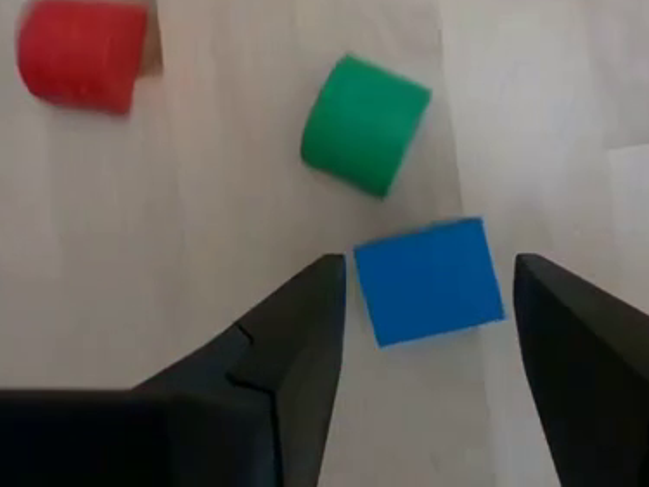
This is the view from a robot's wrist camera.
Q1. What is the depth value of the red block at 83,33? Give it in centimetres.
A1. 17.1

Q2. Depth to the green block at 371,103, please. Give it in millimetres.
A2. 163

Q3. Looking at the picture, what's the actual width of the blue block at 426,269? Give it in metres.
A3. 0.037

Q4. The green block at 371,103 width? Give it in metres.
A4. 0.030

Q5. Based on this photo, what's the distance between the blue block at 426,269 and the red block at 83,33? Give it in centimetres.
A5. 12.6

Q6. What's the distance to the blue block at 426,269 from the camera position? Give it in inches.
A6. 6.2

